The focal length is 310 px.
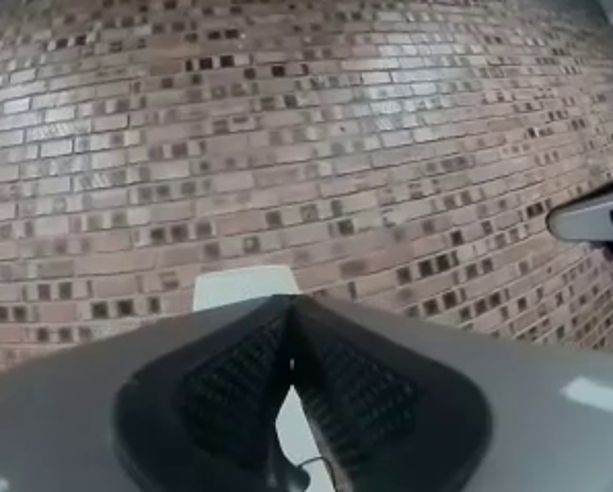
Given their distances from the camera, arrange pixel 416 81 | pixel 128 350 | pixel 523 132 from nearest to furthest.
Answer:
pixel 128 350 → pixel 416 81 → pixel 523 132

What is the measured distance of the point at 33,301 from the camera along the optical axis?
73.9 cm

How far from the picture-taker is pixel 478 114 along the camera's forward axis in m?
1.067

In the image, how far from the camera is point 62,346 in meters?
0.755

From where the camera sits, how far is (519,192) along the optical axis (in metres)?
1.081

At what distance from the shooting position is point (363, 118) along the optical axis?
96.1 centimetres

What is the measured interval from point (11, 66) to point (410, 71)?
151.9cm

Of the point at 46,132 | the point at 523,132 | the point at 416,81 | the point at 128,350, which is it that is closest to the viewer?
the point at 128,350

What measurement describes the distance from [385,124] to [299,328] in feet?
3.288

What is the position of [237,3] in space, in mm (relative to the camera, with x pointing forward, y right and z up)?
(887, -255, 883)

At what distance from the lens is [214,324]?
0.098 m

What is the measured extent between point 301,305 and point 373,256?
85.3cm

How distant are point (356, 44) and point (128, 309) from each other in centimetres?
116.2

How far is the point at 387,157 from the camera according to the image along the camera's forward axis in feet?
3.182

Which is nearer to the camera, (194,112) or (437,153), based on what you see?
(194,112)

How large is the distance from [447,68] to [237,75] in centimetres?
84.6

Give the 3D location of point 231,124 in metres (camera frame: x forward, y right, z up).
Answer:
(0.870, -0.230, 0.361)

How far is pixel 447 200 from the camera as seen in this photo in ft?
3.304

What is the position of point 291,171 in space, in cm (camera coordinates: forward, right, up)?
(90.2, -4.5, 21.7)

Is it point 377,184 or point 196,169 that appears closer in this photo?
point 196,169

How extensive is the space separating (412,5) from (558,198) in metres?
1.057

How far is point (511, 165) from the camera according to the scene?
42.63 inches

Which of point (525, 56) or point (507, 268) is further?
point (525, 56)
